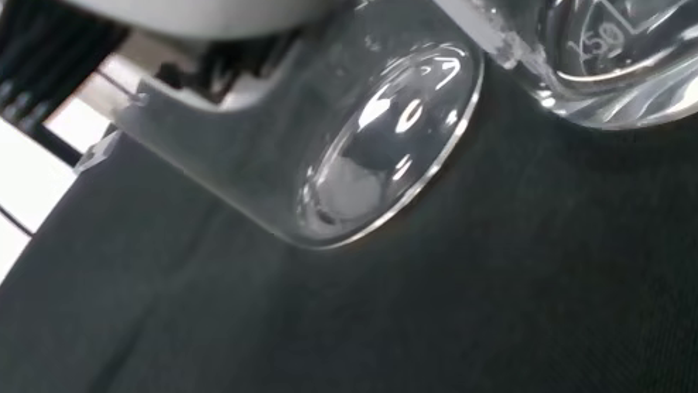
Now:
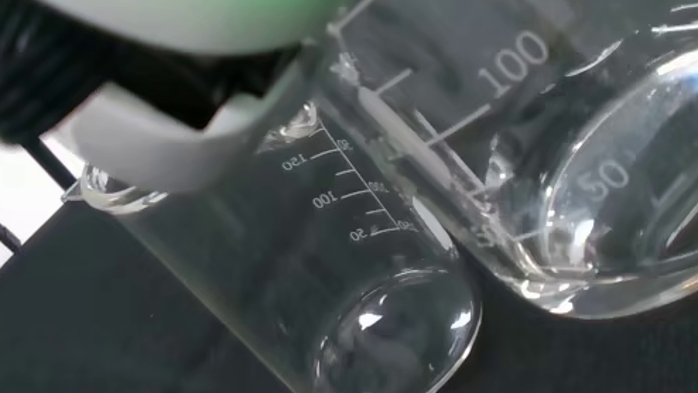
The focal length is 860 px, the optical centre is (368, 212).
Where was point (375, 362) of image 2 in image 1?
[366, 169]
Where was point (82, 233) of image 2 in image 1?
[92, 191]
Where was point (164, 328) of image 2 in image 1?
[157, 238]
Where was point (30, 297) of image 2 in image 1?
[45, 266]
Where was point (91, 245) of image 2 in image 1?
[98, 197]
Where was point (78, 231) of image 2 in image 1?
[88, 191]
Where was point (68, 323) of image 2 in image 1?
[74, 272]
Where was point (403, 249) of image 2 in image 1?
[380, 28]
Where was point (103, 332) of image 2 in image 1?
[103, 267]
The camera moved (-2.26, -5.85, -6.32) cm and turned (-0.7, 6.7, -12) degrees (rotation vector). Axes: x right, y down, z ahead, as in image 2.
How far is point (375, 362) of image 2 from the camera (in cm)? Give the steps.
Same point in image 1: (366, 169)
Lens distortion: small
Without the rotation = (366, 169) rotated by (0.7, -6.7, 12) degrees = (276, 148)
Shift in y = 148 - 362 = -214 px
Pixels from centre = 148 - 212 = -64 px
Depth = (focal length · move down - pixels from centre · move ahead) / shift = (860 · (-5.85) - (-64) · (-6.32)) / (-214) = (-5031 - 404.48) / (-214) = -5435.48 / (-214) = 25.4 cm
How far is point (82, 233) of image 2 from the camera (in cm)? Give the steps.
Same point in image 1: (92, 191)
Lens distortion: small
Without the rotation = (92, 191) rotated by (0.7, -6.7, 12) degrees = (-11, 109)
Shift in y = 109 - 233 = -124 px
Pixels from centre = 109 - 212 = -103 px
Depth = (focal length · move down - pixels from centre · move ahead) / shift = (860 · (-5.85) - (-103) · (-6.32)) / (-124) = (-5031 - 650.96) / (-124) = -5681.96 / (-124) = 45.8 cm
